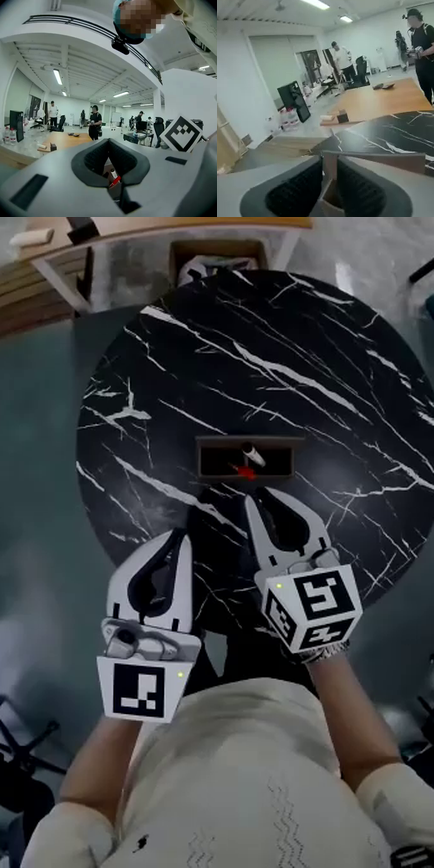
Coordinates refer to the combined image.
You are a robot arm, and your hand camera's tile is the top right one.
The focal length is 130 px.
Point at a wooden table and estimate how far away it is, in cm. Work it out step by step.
Position in the image: (384, 95)
Edges: (332, 107), (422, 93)
Size in the image = sqrt((422 - 332)^2 + (107 - 93)^2) = 91 px
Physical size: about 103.6 cm
Depth = focal length * physical size / size in the image = 130 * 103.6 / 91 = 148.0 cm
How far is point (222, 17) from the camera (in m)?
2.143
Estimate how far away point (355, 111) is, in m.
1.312
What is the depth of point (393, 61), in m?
5.158
